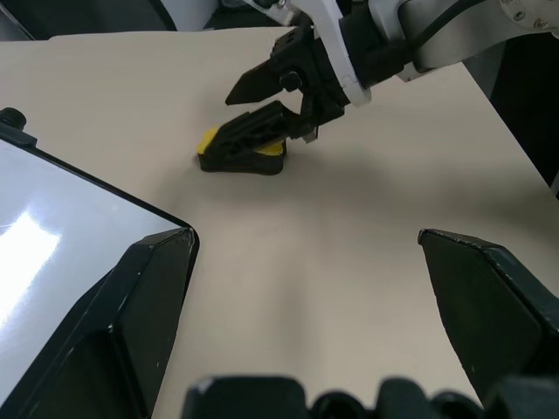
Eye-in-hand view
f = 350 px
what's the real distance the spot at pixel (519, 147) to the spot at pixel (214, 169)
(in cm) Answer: 25.1 centimetres
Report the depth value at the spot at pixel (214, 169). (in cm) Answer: 27.6 centimetres
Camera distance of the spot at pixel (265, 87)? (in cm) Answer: 26.4 centimetres
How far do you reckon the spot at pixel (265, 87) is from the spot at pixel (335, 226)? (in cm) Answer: 12.0 centimetres
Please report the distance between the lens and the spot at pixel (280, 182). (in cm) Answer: 26.4 centimetres
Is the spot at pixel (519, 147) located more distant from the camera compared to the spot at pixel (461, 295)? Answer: Yes
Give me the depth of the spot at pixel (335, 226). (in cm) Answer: 23.2 centimetres
